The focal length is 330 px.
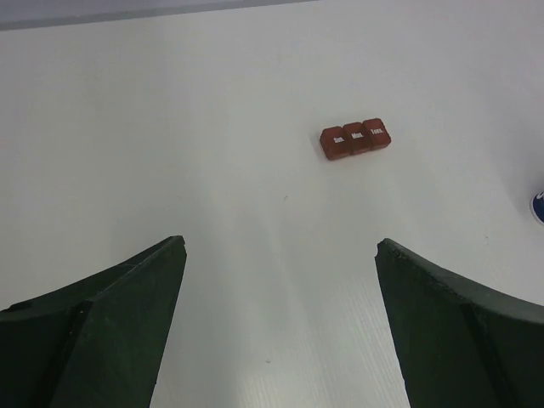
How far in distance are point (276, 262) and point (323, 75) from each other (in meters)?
0.280

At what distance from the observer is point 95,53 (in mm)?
439

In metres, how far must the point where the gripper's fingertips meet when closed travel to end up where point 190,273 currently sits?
0.227

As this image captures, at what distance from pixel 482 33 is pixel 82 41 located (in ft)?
2.055

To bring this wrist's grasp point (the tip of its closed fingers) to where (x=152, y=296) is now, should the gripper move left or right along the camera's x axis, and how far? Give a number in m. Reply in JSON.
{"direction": "left", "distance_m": 0.044}

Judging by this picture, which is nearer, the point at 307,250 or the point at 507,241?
the point at 307,250

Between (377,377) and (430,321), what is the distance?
0.938ft

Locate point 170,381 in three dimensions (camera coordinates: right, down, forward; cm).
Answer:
(-10.0, 16.7, 31.1)

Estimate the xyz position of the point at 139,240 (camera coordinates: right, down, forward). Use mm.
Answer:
(-147, 39, 355)

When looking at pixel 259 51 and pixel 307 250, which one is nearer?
pixel 307 250

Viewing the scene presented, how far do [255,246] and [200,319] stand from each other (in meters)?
0.095

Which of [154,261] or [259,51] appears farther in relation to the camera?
[259,51]

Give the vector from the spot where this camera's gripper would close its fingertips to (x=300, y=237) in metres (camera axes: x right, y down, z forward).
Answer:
(0.027, 0.019, 0.231)

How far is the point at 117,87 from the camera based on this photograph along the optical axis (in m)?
0.423

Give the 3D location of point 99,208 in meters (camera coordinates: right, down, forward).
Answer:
(-0.195, 0.005, 0.362)

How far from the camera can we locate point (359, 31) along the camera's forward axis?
51.8 cm

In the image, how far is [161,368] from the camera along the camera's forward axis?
31.4 cm

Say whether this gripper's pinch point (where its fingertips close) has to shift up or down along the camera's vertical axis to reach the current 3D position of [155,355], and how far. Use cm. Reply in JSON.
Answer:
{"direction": "down", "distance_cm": 3.5}

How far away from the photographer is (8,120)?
1.275ft

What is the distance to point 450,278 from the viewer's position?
97mm

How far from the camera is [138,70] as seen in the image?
0.438 meters

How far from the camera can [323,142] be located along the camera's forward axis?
41.4 cm

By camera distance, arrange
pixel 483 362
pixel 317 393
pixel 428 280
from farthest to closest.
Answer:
1. pixel 317 393
2. pixel 428 280
3. pixel 483 362

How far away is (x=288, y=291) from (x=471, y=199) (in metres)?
0.272

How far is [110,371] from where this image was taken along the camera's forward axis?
0.087 metres

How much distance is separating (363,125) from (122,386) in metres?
0.396

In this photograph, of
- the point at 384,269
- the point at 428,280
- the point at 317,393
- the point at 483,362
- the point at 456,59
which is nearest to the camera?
the point at 483,362
